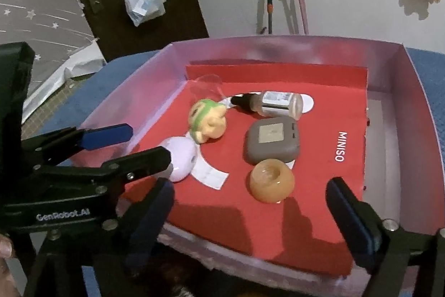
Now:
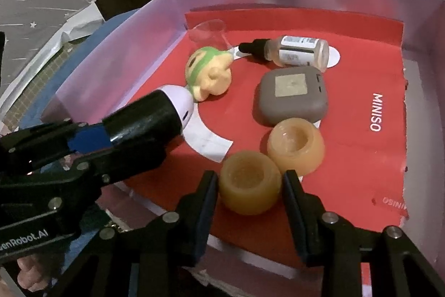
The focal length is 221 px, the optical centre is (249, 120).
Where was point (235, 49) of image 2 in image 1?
[228, 100]
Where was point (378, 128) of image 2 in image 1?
[341, 159]
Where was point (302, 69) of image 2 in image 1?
[281, 119]
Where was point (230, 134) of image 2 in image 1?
[226, 168]
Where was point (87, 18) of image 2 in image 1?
[89, 56]
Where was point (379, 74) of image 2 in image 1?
[345, 115]
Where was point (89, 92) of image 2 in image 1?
hidden
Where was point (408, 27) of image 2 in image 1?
[371, 72]
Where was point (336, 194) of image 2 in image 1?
[307, 209]
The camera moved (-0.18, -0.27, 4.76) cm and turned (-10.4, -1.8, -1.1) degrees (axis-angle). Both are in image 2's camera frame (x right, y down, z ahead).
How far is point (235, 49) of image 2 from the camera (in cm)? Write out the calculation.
In image 1: (228, 100)
Lens distortion: small
Corrected for the turn = (228, 100) rotated by (10.4, 1.8, 1.1) degrees = (235, 58)
Disparity in y = 58 − 49 = 9 px, too small to triangulate
Depth ≈ 22.4 cm
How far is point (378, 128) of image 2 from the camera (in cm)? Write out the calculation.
In image 1: (341, 159)
Lens distortion: too large to triangulate
Depth ≈ 13.3 cm
